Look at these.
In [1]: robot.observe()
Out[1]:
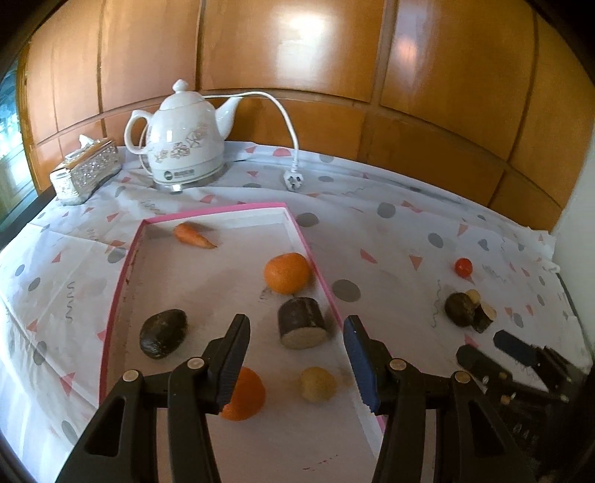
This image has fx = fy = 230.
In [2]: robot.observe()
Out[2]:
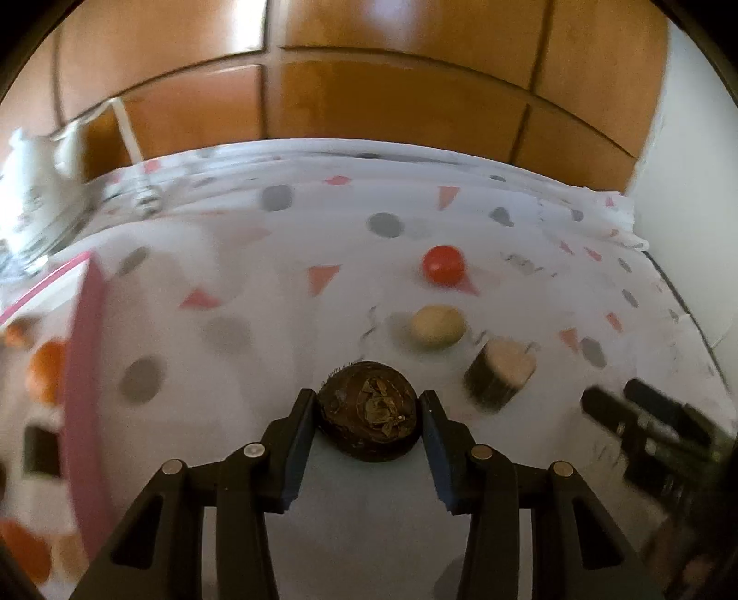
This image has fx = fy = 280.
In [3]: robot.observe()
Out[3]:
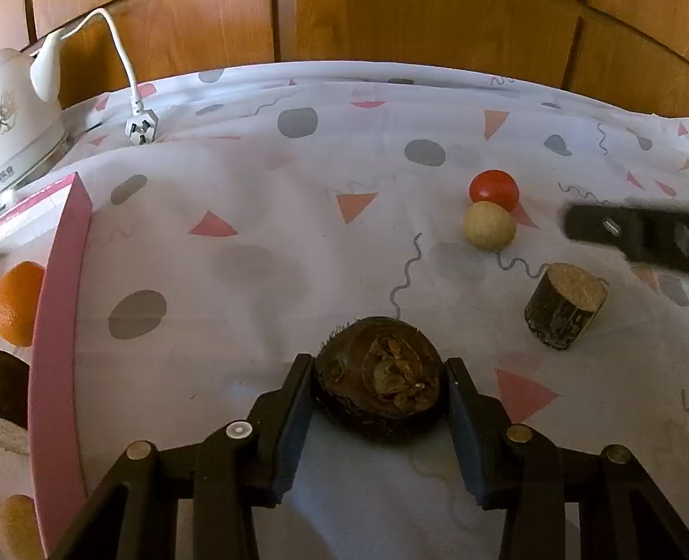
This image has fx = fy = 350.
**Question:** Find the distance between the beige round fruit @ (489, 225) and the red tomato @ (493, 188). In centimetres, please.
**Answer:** 3.2 cm

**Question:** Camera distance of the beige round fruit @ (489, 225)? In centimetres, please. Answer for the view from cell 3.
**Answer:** 16.5 cm

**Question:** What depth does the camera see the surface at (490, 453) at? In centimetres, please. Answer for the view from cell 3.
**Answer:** 6.8 cm

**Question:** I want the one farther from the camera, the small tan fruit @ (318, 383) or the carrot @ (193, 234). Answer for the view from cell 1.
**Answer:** the carrot

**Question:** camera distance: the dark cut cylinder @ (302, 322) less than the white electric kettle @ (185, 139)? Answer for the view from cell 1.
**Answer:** yep

